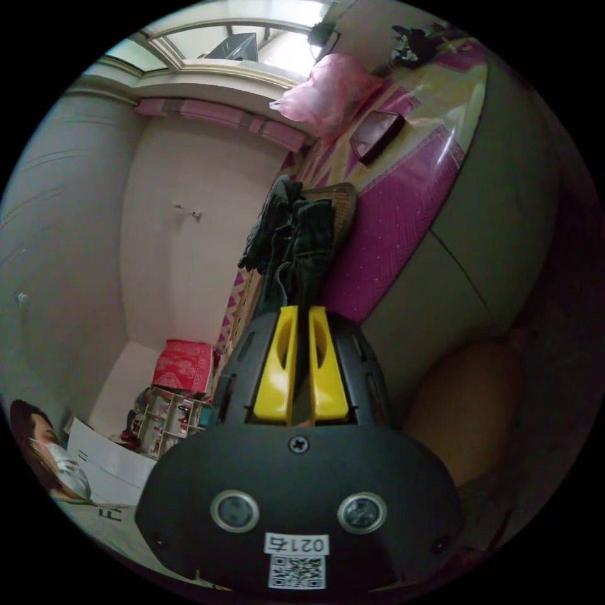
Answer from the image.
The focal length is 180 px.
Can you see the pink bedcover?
Yes.
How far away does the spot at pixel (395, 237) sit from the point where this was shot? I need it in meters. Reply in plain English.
By my estimate, the spot at pixel (395, 237) is 0.199 meters from the camera.
